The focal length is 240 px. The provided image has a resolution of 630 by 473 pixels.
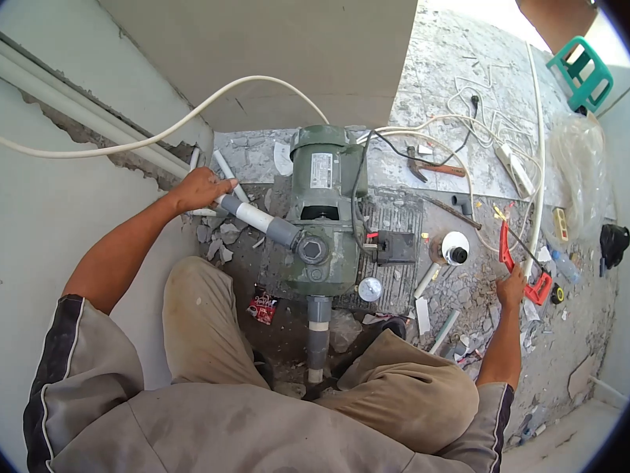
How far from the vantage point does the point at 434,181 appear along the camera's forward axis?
2.281 ft

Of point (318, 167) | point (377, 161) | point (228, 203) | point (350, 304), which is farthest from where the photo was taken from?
point (377, 161)

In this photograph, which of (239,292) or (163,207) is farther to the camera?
(239,292)

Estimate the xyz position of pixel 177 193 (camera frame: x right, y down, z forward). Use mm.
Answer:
(-231, -71, 357)

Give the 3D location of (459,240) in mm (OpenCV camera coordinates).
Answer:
(413, 14, 607)

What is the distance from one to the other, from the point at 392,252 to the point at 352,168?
183 millimetres

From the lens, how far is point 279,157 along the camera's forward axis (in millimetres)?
745

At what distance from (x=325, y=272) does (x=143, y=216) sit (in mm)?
332

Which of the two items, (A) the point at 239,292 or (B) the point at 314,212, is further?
(A) the point at 239,292

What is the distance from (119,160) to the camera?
0.39m

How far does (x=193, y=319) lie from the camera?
46.4 cm

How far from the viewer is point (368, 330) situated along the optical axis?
68.7 centimetres

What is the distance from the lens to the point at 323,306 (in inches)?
19.68

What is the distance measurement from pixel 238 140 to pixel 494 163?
3.053 ft

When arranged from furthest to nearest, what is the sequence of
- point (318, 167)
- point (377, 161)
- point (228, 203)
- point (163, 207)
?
point (377, 161) → point (318, 167) → point (228, 203) → point (163, 207)

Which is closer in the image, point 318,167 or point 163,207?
point 163,207

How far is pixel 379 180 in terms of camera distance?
2.353 feet

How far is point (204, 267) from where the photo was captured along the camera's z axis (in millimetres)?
535

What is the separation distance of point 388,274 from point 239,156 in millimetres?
599

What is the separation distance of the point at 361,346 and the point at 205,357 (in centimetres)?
45.7

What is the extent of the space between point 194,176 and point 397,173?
58.1cm

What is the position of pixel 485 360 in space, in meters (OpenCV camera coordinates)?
(0.341, 0.246, 0.344)

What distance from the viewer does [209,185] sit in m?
0.40
